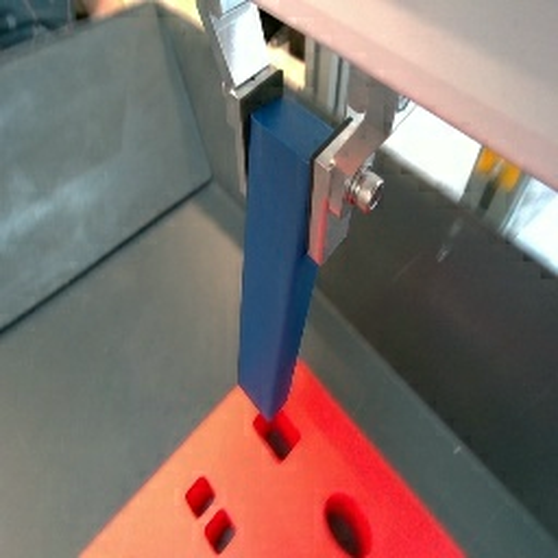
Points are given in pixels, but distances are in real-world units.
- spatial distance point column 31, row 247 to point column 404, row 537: 45.2 cm
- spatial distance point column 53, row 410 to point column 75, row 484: 6.9 cm
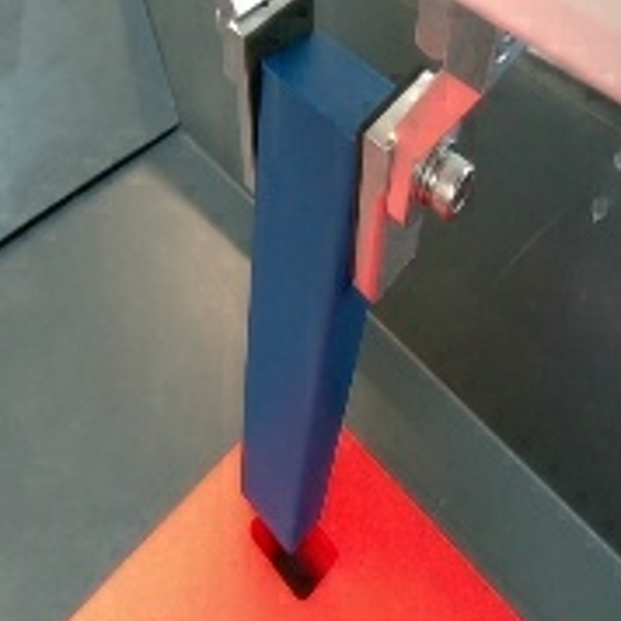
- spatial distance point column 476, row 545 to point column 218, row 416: 15.6 cm
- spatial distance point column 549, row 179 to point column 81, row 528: 27.9 cm
